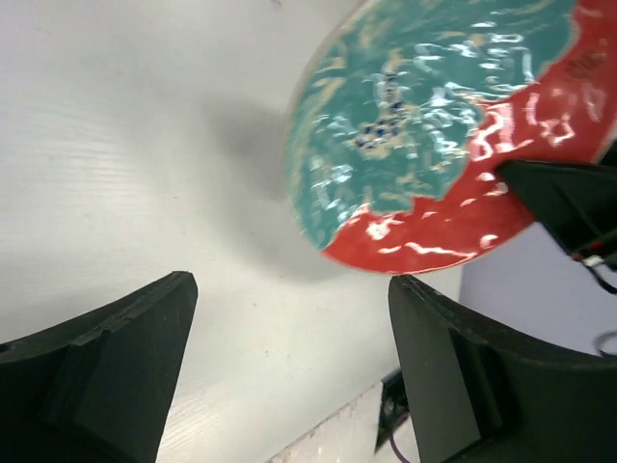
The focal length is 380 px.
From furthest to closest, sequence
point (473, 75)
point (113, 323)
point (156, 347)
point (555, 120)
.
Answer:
1. point (555, 120)
2. point (473, 75)
3. point (156, 347)
4. point (113, 323)

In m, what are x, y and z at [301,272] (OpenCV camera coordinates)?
(-0.004, 0.035, 0.382)

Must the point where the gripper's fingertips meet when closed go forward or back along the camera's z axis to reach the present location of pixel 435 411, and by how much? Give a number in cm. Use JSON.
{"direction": "back", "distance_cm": 4.9}

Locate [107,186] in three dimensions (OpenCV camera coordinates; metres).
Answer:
(-0.118, -0.030, 0.223)

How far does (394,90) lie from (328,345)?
1.039 ft

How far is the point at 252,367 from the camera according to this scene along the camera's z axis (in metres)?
0.35

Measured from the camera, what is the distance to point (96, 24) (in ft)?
0.68

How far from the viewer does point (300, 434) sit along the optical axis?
0.42 metres

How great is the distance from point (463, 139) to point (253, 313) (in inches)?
8.66

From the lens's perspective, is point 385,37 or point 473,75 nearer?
point 385,37

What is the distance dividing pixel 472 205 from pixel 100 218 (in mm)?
241

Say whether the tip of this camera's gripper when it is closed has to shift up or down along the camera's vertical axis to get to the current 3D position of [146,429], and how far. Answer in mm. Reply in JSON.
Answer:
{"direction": "down", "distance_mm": 37}

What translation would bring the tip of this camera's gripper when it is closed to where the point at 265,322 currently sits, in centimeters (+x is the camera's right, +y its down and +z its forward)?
(-3.1, 6.2, 20.2)

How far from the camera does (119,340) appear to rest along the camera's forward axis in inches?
3.47

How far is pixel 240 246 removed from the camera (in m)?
0.31

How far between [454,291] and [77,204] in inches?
30.55

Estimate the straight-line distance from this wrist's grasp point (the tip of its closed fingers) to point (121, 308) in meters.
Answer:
0.07

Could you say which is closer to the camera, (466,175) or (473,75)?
(473,75)

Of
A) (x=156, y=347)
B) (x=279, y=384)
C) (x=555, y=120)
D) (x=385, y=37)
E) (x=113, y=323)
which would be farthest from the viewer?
(x=279, y=384)

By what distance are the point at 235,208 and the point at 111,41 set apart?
0.14m

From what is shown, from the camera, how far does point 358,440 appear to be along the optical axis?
0.54 meters

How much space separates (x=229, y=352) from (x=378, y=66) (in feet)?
0.81

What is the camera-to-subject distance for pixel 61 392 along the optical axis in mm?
68

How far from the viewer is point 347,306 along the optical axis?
463 millimetres

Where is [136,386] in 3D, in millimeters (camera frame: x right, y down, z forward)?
(-44, 39, 98)

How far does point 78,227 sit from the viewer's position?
214 mm

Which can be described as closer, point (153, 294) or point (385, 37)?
point (153, 294)
